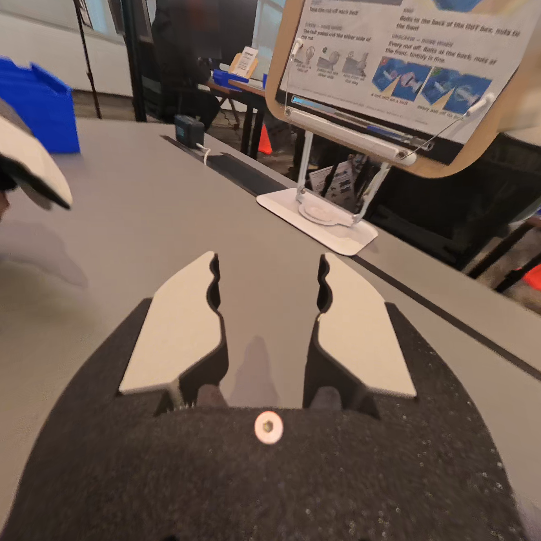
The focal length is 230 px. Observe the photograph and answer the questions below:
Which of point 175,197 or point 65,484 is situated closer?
point 65,484

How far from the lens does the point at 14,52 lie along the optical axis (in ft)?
10.078

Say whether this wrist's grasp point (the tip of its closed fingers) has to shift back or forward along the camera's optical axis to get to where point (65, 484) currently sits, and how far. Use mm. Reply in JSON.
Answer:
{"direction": "back", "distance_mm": 100}

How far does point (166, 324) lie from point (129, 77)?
5.767 metres

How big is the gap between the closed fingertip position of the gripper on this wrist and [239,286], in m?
0.135

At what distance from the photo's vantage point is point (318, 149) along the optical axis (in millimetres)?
2117

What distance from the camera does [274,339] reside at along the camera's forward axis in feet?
0.747

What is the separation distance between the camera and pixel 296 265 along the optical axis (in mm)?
329

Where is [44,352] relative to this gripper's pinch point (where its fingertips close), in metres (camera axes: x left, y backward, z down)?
(0.171, -0.028, 0.071)

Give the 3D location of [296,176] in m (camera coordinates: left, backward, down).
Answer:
(-0.300, -2.611, -1.081)

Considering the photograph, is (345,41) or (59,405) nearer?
(59,405)

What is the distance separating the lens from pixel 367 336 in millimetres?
75

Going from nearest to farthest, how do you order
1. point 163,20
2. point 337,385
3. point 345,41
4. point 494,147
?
1. point 337,385
2. point 345,41
3. point 494,147
4. point 163,20

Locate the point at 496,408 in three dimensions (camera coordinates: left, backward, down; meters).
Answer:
(-0.228, -0.229, 0.139)

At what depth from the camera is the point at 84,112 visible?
10.031 ft

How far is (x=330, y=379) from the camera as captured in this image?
6.9 cm

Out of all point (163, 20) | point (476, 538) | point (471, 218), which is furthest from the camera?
point (163, 20)

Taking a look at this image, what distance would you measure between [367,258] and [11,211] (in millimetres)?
495

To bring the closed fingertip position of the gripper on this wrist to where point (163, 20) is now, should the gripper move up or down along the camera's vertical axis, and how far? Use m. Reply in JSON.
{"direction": "up", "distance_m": 1.979}

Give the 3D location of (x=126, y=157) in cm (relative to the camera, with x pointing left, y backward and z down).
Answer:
(29.6, -46.5, -23.1)

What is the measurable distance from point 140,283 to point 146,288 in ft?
0.033

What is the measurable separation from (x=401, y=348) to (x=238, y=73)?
331.5cm

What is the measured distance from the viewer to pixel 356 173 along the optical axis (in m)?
1.818

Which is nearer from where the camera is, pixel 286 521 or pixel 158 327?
pixel 286 521

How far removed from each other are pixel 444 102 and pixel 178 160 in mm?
489

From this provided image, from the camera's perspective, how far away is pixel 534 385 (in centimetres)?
26.4

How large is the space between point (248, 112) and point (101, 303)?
273.1 centimetres
